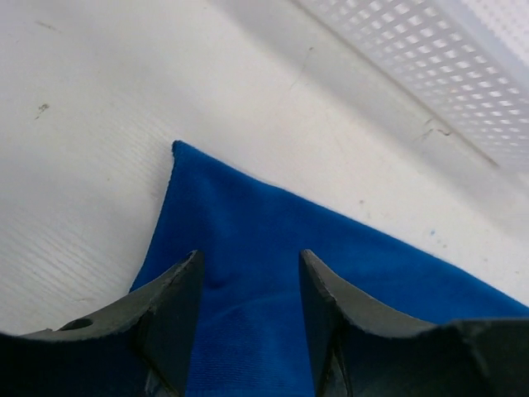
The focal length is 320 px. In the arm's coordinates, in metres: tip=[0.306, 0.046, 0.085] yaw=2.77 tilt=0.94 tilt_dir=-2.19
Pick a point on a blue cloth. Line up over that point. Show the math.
Blue cloth: pixel (250, 227)
Going straight down, the gripper lands at: (222, 243)
Gap right in the image ≈ 0.019 m
Gap up in the image ≈ 0.011 m
Image right, in the arm's axes = (cos(yaw), sin(yaw)) = (cos(2.77), sin(2.77)) = (-0.932, 0.363)
Image up, in the arm's axes = (-sin(yaw), cos(yaw)) = (-0.363, -0.932)
Move = gap right × image right + gap up × image up = 0.019 × (-0.932, 0.363) + 0.011 × (-0.363, -0.932) = (-0.022, -0.003) m
Goal = tip + move = (0.306, 0.046) + (-0.022, -0.003) = (0.284, 0.043) m
Length of the move = √((-0.022)² + (-0.003)²) = 0.022 m
Lined up already (within 0.02 m)? 0.022 ≥ 0.02, so no
